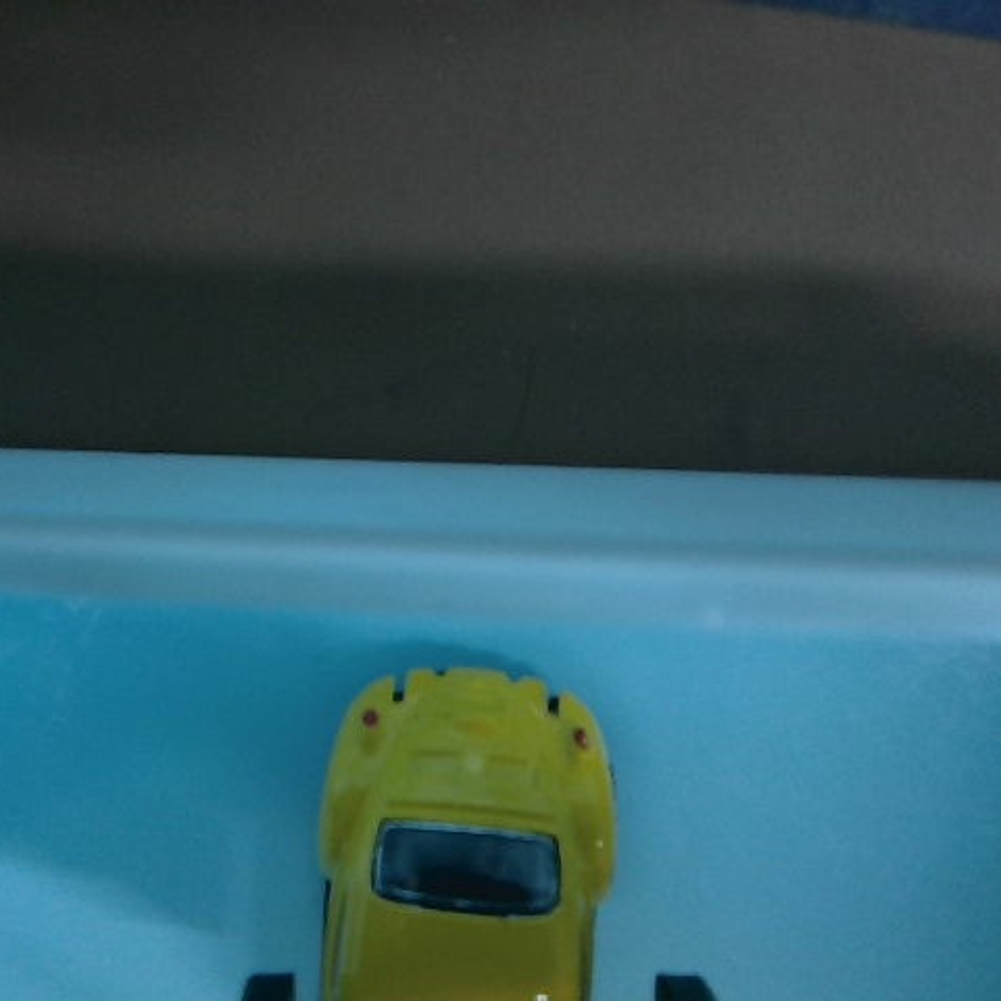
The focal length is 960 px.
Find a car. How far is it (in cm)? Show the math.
Location: (466, 803)
Endpoints: (320, 834), (614, 834)
Apparent size = 614 − 320 = 294 px
Actual size ≈ 4.5 cm
Distance from the camera = focal length × actual size / apparent size = 960 × 4.5 / 294 = 14.7 cm
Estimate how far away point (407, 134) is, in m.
0.157
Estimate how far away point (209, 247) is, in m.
0.163
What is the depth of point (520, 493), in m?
0.161
